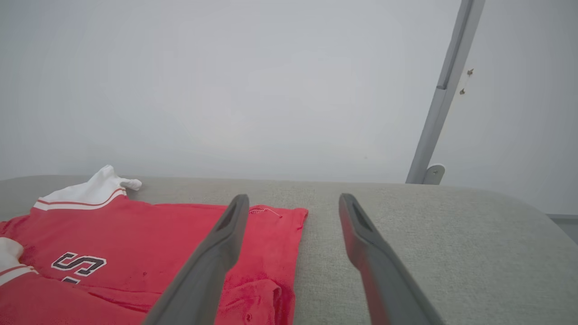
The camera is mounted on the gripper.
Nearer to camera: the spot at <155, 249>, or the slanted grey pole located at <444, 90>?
The spot at <155, 249>

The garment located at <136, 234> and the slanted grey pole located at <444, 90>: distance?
59.9 cm

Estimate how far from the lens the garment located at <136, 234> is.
28.5 cm

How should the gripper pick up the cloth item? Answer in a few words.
Pinch an edge and lift gently.

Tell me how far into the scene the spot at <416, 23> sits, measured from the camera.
36.6 cm

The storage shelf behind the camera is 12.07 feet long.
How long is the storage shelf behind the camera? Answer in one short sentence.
The storage shelf is 12.07 feet long.

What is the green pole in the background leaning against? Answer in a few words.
The pole is grey, not green.

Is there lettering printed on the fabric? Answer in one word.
Yes

